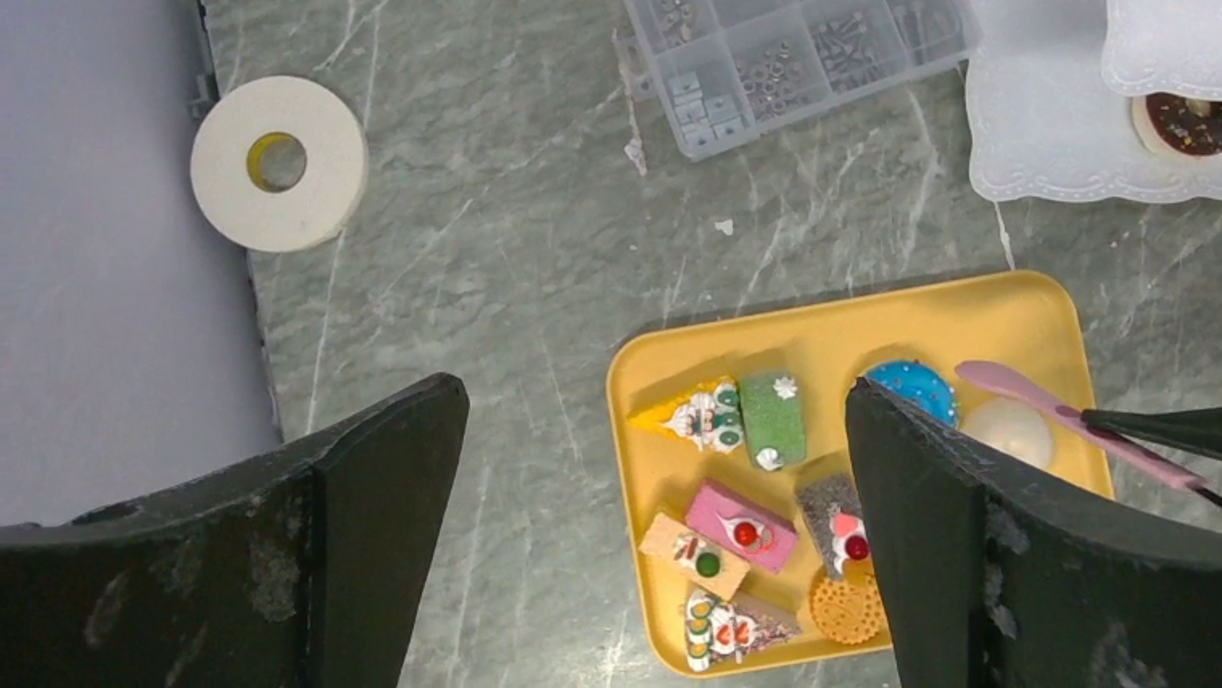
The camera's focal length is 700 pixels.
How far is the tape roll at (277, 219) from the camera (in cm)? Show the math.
Real size ~ 12.2 cm
Opposite edges: (190, 164), (366, 164)
Size in the image = 366 - 190 = 176 px
Depth = focal length * real size / size in the image = 700 * 12.2 / 176 = 48.5 cm
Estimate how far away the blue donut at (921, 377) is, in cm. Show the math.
Real size ~ 5.0 cm
Opposite edges: (882, 364), (955, 405)
Size in the image = sqrt((955 - 882)**2 + (405 - 364)**2) = 84 px
Depth = focal length * real size / size in the image = 700 * 5.0 / 84 = 41.7 cm
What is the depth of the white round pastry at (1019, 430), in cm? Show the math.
Real size ~ 5.2 cm
Opposite edges: (975, 410), (1054, 446)
Size in the image = sqrt((1054 - 975)**2 + (446 - 410)**2) = 87 px
Depth = focal length * real size / size in the image = 700 * 5.2 / 87 = 41.8 cm
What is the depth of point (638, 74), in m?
0.478
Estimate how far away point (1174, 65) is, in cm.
32.8
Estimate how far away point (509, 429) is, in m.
0.465
